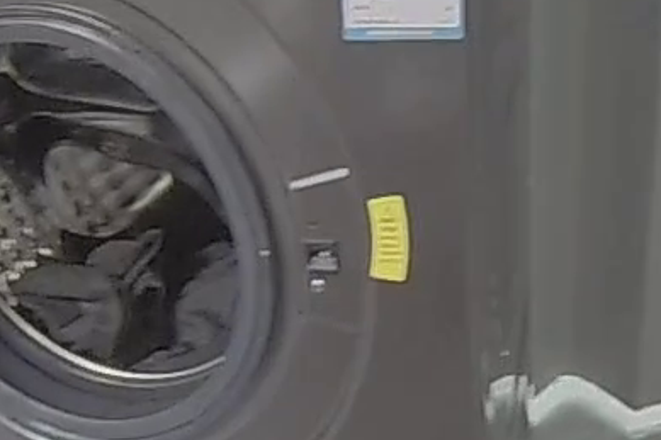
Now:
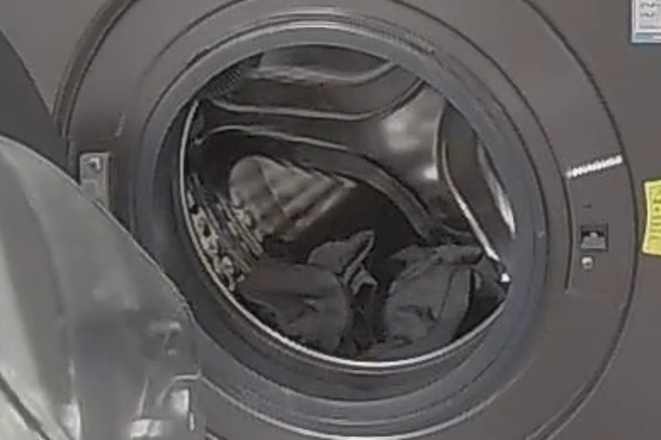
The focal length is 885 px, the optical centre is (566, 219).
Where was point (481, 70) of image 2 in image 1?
[193, 69]
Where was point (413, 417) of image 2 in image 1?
[165, 437]
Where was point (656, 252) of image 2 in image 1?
[388, 276]
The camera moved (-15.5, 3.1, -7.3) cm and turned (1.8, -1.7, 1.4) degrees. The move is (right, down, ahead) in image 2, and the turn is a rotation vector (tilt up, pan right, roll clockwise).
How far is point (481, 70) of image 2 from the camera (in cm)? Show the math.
Same point in image 1: (193, 69)
Lens distortion: too large to triangulate
Estimated depth ≈ 59.1 cm
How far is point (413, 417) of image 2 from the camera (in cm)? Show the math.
Same point in image 1: (165, 437)
Lens distortion: too large to triangulate
Estimated depth ≈ 68.4 cm
